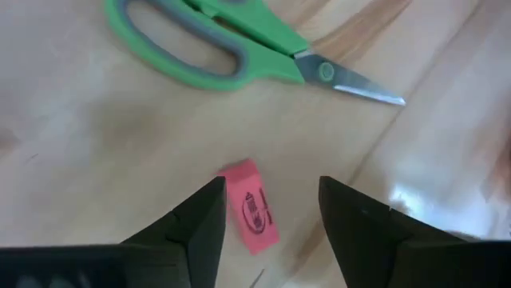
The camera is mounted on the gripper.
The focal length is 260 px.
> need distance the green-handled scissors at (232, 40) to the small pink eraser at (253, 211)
I'd say 0.090 meters.
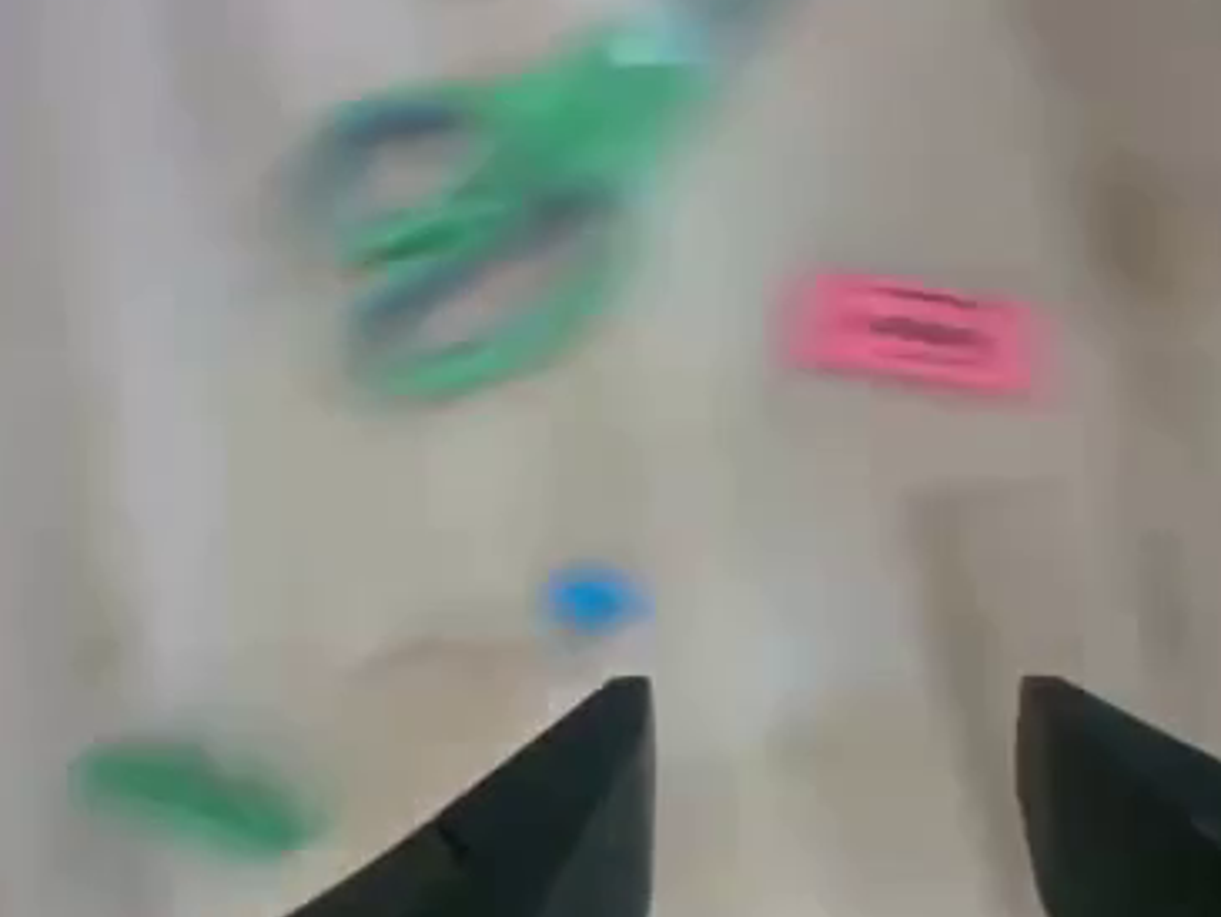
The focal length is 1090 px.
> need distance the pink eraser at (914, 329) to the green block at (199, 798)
I'd say 0.188 meters.
